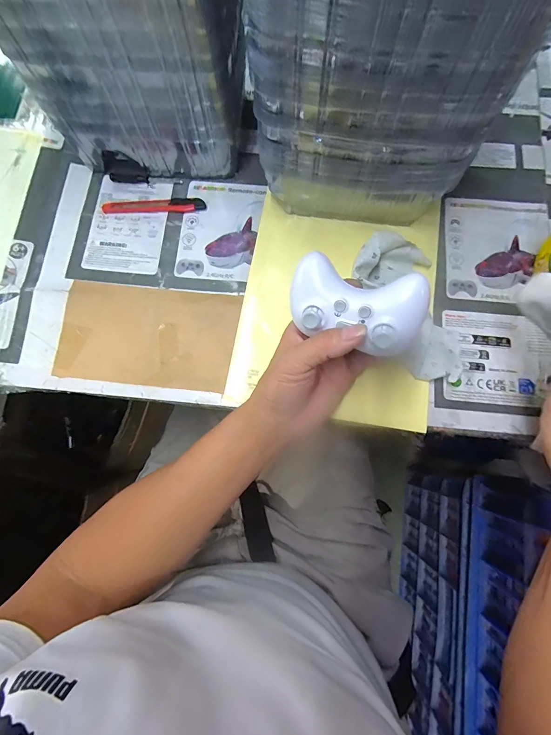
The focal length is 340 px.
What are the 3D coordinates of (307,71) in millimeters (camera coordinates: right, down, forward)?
(23, -213, 248)

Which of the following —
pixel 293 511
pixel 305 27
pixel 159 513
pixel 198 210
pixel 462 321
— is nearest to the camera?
pixel 305 27

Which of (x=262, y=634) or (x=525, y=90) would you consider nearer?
(x=262, y=634)

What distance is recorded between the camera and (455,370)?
35.5cm

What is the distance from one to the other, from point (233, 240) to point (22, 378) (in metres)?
0.279

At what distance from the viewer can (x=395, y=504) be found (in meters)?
1.077

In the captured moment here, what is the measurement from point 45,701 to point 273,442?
213 mm

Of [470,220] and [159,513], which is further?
[470,220]

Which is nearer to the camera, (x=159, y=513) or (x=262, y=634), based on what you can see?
(x=262, y=634)

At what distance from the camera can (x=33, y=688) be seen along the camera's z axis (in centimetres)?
18.0

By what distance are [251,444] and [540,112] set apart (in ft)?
1.779

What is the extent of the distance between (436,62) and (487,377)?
0.908 ft

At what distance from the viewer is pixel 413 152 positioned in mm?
297

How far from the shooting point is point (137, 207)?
1.373 ft

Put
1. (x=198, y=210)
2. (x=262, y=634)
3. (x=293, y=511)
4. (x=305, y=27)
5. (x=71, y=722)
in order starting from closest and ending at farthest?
(x=71, y=722) < (x=305, y=27) < (x=262, y=634) < (x=198, y=210) < (x=293, y=511)

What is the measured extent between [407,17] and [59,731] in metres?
0.429

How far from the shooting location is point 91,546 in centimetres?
30.8

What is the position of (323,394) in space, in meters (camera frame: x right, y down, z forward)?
(0.046, 0.026, 0.332)

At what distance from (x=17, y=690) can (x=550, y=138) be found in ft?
2.300

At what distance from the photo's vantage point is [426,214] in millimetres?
407

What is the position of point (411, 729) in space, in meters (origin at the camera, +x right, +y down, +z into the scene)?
(0.310, 0.825, 0.785)

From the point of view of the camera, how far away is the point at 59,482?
2.637 feet

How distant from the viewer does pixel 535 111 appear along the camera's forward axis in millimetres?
434
